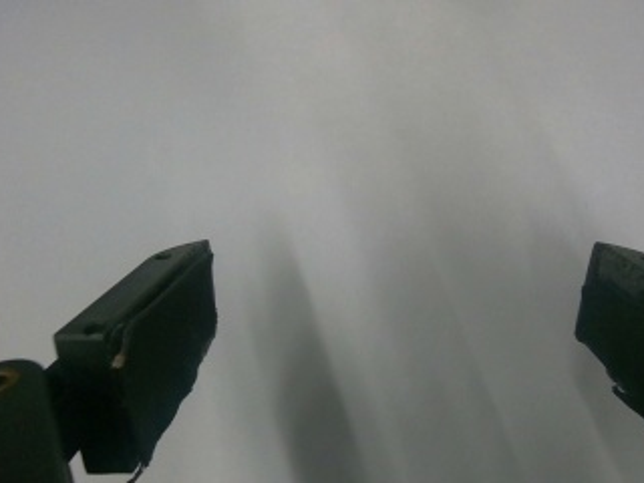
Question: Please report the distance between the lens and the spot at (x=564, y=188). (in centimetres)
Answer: I'd say 14.5 centimetres.

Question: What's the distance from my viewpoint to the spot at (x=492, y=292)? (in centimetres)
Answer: About 13.5 centimetres from the camera.

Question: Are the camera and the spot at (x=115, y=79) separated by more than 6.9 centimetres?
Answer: yep

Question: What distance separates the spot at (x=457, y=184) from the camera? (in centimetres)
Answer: Close to 14.7 centimetres.

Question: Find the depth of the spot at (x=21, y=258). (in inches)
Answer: Somewhere near 5.8 inches.

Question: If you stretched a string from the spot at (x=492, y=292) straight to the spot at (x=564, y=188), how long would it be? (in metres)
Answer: Roughly 0.047 metres.

